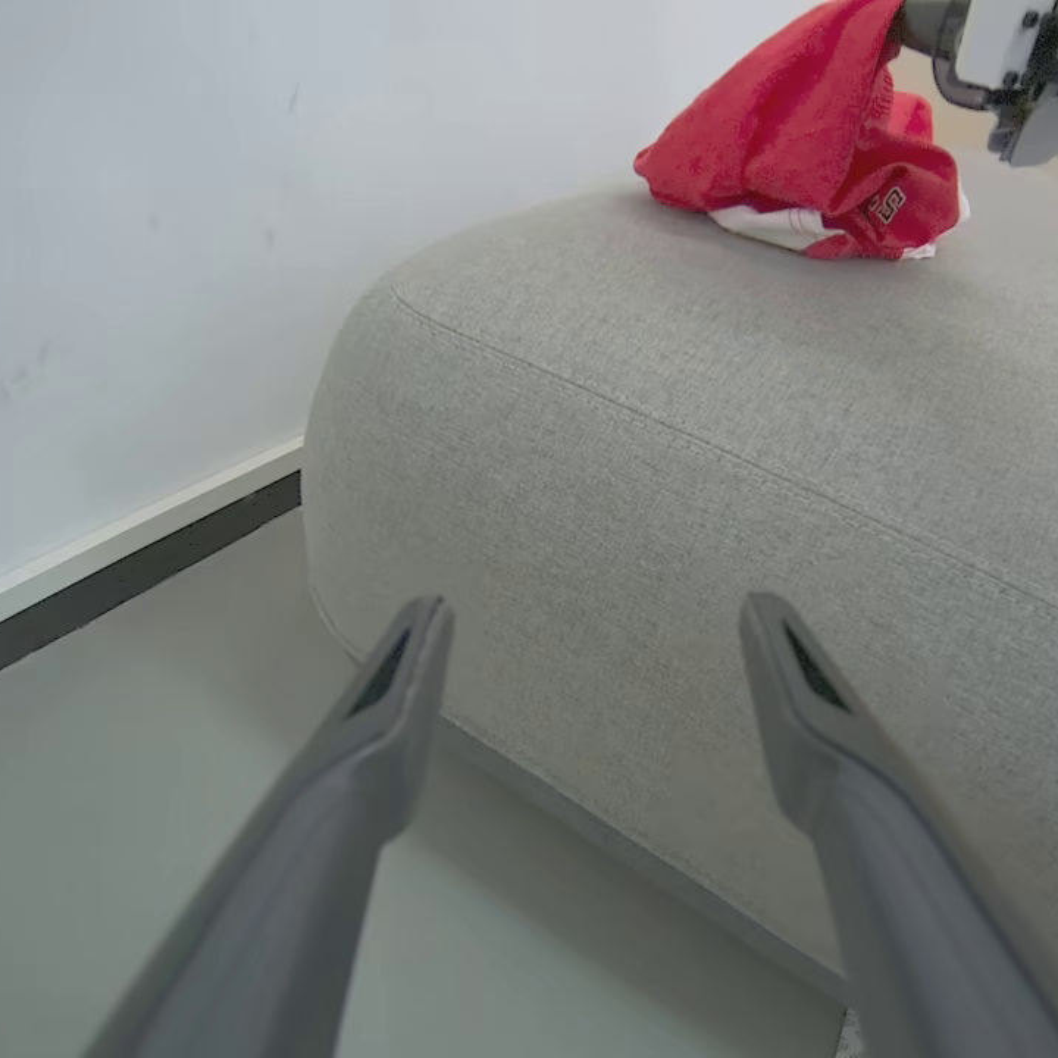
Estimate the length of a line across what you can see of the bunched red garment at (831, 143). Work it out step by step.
Physical size ≈ 15.3 cm
Edges: (657, 201), (929, 111)
Size in pixels = √((929 - 657)² + (201 - 111)²) = 287 px
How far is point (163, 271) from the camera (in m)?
0.489
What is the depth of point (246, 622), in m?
0.594
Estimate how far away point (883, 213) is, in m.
0.359
